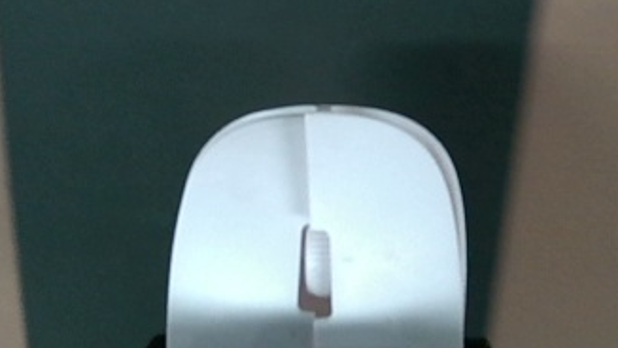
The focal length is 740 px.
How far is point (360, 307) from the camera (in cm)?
13.1
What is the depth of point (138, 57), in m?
0.223
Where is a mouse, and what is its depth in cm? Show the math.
Position in the image: (318, 271)
Opposite edges: (167, 335), (462, 335)
Size in the image = 462 - 167 = 295 px
Real size ≈ 5.4 cm
Depth = focal length * real size / size in the image = 740 * 5.4 / 295 = 13.5 cm
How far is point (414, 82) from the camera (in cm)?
21.9
